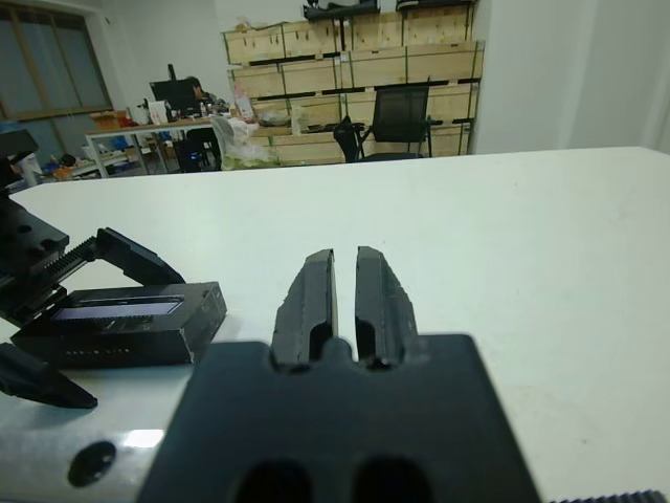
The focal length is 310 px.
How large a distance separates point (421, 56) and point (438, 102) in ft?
1.136

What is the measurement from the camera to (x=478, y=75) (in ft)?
7.560

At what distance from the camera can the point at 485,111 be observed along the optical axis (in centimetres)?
232.7

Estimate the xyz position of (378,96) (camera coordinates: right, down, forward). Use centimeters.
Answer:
(24.3, -129.0, 232.5)

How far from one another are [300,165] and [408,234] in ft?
8.834

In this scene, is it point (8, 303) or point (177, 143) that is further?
point (177, 143)

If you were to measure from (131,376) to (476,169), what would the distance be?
56.9cm

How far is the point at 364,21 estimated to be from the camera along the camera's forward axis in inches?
100.14

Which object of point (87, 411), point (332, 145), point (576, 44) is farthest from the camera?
point (332, 145)

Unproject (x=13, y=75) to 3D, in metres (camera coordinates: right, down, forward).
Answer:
(-4.538, -2.636, 3.956)

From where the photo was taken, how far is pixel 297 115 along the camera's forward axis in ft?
9.423

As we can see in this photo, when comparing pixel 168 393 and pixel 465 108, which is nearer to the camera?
pixel 168 393

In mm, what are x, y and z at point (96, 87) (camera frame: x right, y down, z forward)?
(-4277, -3122, 5222)

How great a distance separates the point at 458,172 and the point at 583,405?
46.3 centimetres

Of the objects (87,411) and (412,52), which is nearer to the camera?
(87,411)

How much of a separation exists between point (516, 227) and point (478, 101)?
252.7 centimetres

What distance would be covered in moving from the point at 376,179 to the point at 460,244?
277mm

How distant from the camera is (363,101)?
256.3cm

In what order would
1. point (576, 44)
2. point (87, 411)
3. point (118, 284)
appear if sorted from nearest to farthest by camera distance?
point (87, 411)
point (118, 284)
point (576, 44)

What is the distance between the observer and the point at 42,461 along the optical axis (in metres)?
0.140

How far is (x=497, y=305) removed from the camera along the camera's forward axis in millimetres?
217

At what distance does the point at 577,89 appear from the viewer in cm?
213.8

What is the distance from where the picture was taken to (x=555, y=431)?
5.41 inches
